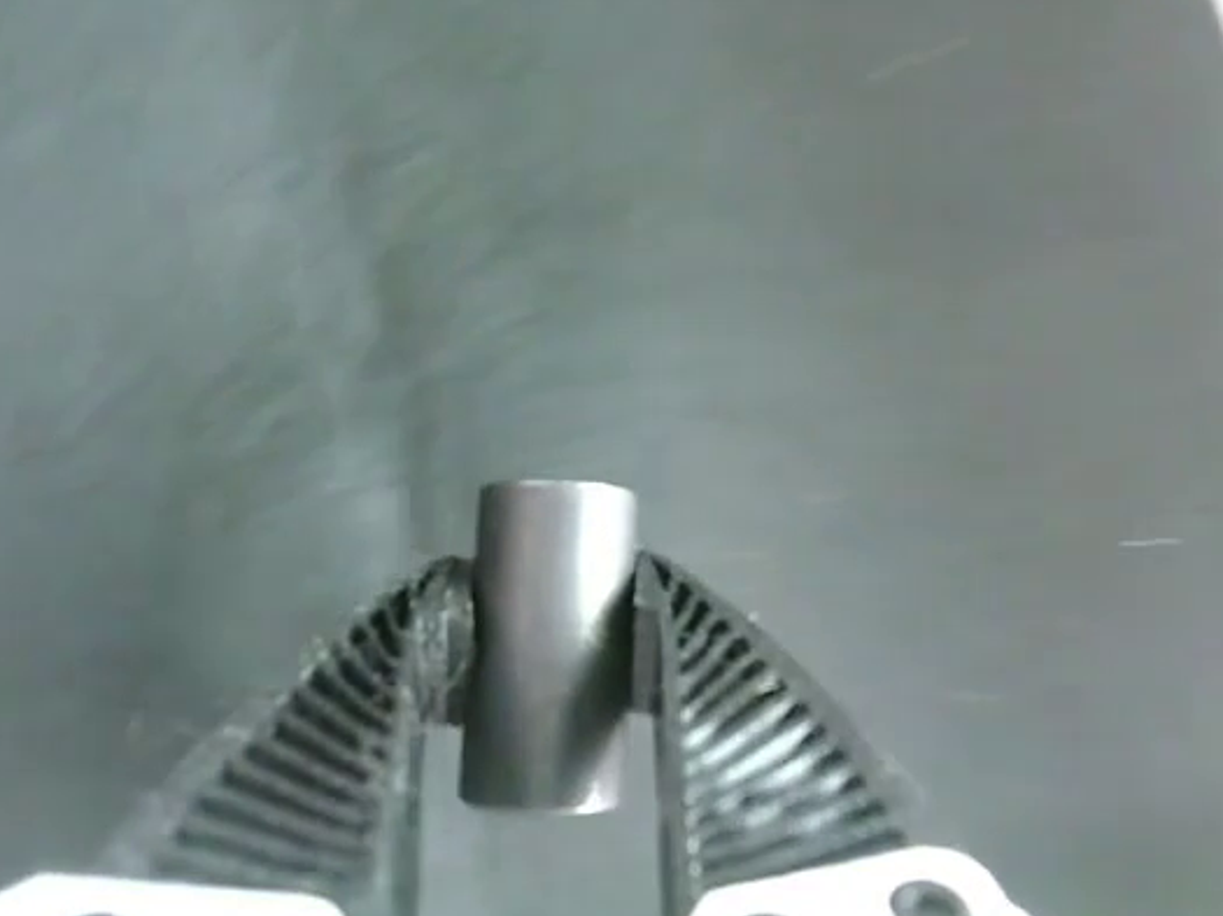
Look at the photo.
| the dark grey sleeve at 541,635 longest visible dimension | 37 millimetres |
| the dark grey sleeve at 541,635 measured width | 19 millimetres |
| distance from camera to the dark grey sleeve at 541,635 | 123 millimetres |
